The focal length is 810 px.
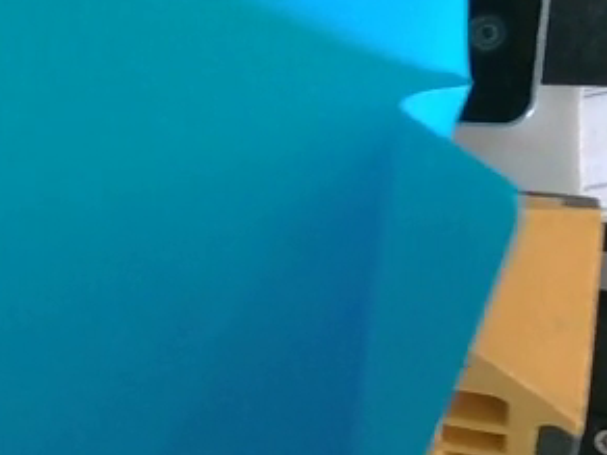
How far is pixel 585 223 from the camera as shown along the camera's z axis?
125 millimetres

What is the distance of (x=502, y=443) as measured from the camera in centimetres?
13.4

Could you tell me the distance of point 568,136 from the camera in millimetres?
196

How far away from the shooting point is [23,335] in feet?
0.230

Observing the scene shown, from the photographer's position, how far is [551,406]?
0.118 m

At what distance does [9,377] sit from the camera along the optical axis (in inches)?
2.74

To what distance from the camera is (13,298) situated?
6.9cm
